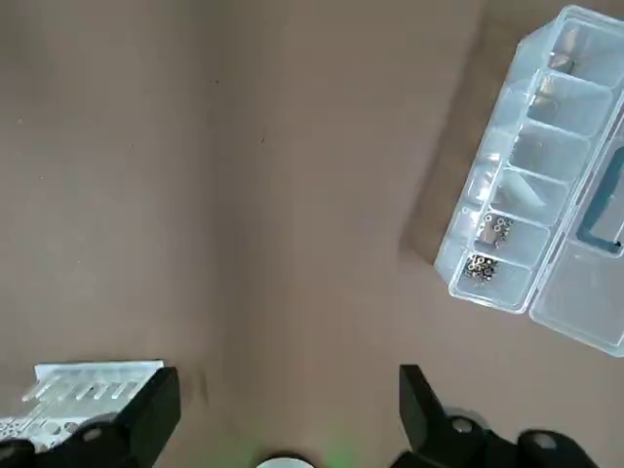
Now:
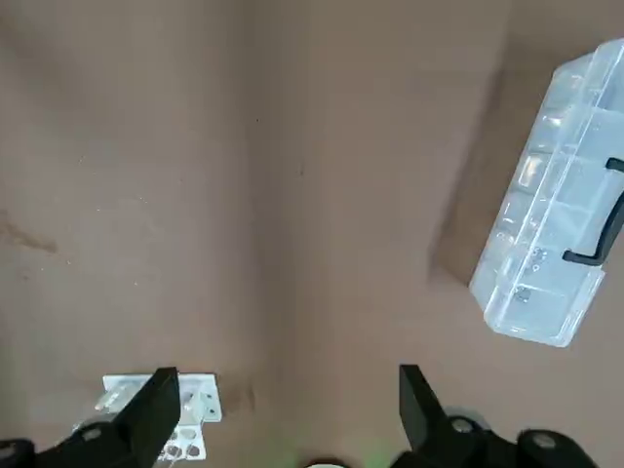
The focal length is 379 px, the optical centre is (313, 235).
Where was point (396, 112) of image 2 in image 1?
[362, 80]
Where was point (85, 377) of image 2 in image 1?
[15, 366]
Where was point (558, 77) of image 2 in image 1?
[521, 50]
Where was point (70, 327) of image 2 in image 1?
out of view
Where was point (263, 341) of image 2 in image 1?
[219, 325]
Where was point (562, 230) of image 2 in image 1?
[526, 202]
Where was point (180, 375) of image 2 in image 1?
[126, 364]
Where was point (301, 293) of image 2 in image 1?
[261, 272]
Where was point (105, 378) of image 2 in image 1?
[38, 368]
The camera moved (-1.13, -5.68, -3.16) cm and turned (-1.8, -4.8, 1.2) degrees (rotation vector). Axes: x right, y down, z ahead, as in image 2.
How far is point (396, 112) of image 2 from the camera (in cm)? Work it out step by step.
In image 1: (362, 80)
Lens distortion: small
With the camera's turn undone = (362, 80) rotated by (1.8, 4.8, -1.2) degrees = (392, 62)
Disparity in y = 62 - 112 = -50 px
Pixels from centre = 62 - 235 = -173 px
Depth = (focal length × move down - pixels from centre × move ahead) / disparity = (379 × (-5.68) - (-173) × (-3.16)) / (-50) = (-2152.72 - 546.68) / (-50) = -2699.4 / (-50) = 54.0 cm
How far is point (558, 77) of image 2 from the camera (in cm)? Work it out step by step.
In image 1: (521, 50)
Lens distortion: small
With the camera's turn undone = (521, 50) rotated by (1.8, 4.8, -1.2) degrees = (564, 20)
Disparity in y = 20 - 77 = -57 px
Pixels from centre = 20 - 235 = -215 px
Depth = (focal length × move down - pixels from centre × move ahead) / disparity = (379 × (-5.68) - (-215) × (-3.16)) / (-57) = (-2152.72 - 679.4) / (-57) = -2832.12 / (-57) = 49.7 cm
